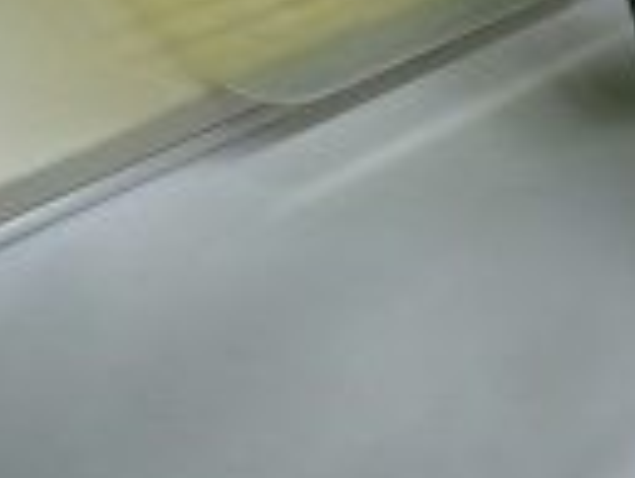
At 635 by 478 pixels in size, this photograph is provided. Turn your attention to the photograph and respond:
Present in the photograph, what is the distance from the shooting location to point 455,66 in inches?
8.59

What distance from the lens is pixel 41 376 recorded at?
0.16 meters

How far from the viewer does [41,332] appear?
0.16m

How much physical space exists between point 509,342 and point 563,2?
0.10 meters

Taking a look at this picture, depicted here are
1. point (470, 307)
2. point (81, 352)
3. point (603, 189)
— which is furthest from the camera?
point (603, 189)

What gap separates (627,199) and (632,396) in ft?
0.15

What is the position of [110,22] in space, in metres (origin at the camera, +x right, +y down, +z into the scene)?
(-0.036, -0.038, 0.184)

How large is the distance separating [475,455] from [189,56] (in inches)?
3.19

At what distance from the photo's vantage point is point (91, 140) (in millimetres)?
167

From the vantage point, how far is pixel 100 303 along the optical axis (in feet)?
0.55

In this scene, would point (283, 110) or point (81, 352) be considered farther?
point (283, 110)

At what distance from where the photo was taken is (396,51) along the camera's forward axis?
20.7 centimetres

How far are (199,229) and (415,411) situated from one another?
0.152 feet

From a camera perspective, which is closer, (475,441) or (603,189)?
(475,441)

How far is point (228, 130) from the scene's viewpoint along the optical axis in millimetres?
190

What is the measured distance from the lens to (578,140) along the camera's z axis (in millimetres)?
213

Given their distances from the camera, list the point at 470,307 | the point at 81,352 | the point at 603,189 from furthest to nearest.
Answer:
the point at 603,189
the point at 470,307
the point at 81,352

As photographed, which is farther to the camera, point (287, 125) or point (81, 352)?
point (287, 125)

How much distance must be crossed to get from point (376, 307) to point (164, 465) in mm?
45

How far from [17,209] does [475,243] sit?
3.09 inches

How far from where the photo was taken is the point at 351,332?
0.17 metres

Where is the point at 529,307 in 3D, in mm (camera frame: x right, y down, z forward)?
(36, 12, 184)

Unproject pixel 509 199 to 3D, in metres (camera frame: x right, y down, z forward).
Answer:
(0.036, -0.008, 0.199)
